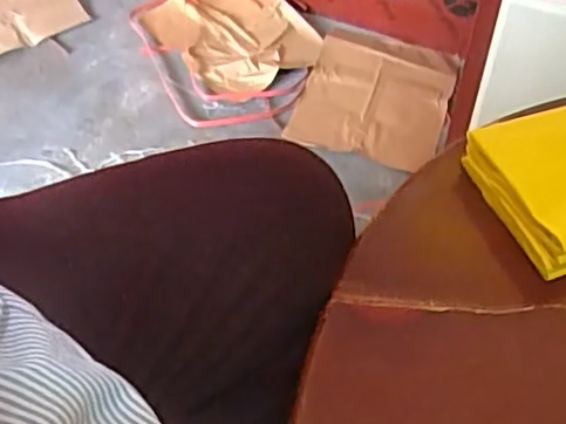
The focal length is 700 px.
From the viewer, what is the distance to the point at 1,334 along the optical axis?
0.933 ft

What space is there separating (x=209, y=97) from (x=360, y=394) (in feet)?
3.354

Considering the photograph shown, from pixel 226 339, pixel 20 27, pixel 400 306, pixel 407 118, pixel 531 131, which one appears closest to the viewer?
pixel 226 339

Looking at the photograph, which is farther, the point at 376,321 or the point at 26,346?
the point at 376,321

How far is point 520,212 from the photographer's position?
0.472m

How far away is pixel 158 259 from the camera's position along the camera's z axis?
42.5 centimetres

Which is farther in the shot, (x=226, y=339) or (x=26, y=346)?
(x=226, y=339)

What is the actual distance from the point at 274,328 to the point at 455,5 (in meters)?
1.080

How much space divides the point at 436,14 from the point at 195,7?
1.699ft

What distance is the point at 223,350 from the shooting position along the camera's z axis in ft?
1.348

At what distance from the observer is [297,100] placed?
1322mm

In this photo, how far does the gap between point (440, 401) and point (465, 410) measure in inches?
0.60

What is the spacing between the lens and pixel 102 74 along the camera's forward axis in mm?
1381

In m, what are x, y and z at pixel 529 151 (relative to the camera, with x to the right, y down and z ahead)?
(0.180, -0.044, 0.499)

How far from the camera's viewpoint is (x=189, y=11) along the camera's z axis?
4.993ft

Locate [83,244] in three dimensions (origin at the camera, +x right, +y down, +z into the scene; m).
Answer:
(-0.116, 0.019, 0.425)

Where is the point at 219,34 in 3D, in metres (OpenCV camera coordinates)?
(-0.129, -0.366, 1.452)

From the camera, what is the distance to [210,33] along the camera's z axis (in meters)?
1.460

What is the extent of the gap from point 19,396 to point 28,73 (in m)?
1.220

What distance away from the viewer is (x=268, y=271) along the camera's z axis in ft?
1.389

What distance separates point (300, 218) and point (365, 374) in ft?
0.338

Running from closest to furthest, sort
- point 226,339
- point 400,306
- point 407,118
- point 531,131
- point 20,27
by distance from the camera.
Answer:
point 226,339 < point 400,306 < point 531,131 < point 407,118 < point 20,27

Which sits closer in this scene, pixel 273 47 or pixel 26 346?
pixel 26 346
